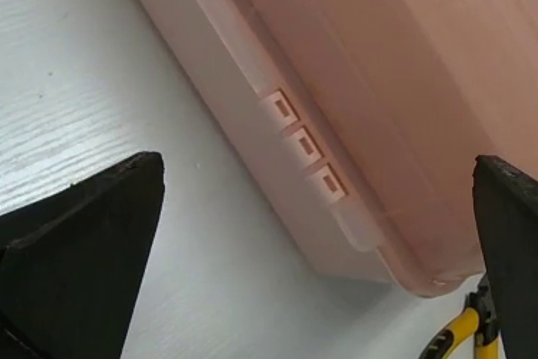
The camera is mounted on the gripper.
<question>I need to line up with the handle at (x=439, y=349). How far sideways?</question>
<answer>Around 74 mm right.</answer>
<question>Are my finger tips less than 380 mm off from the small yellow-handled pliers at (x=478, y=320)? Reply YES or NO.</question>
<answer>YES</answer>
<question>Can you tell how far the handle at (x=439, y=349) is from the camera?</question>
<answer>I'd say 368 mm.</answer>
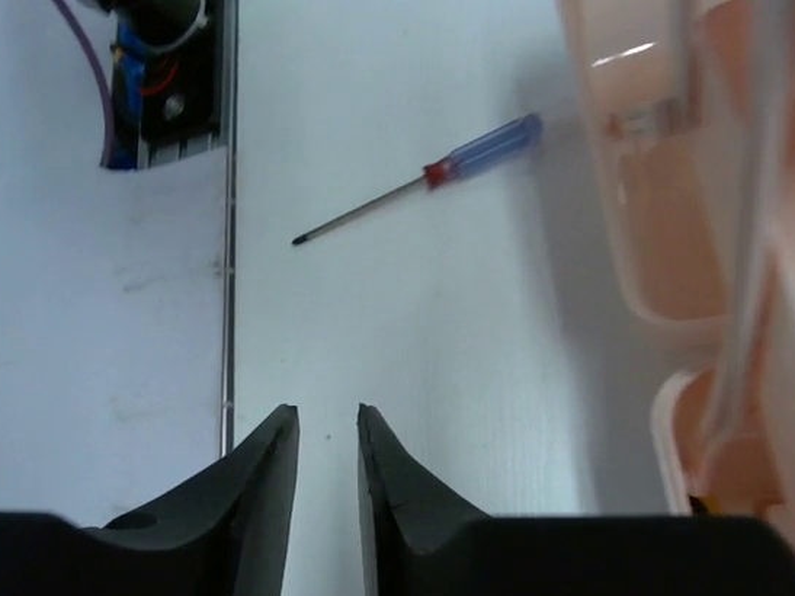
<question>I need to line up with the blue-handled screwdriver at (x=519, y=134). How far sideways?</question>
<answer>Around 105 mm right.</answer>
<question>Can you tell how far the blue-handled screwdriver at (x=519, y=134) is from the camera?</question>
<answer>I'd say 337 mm.</answer>
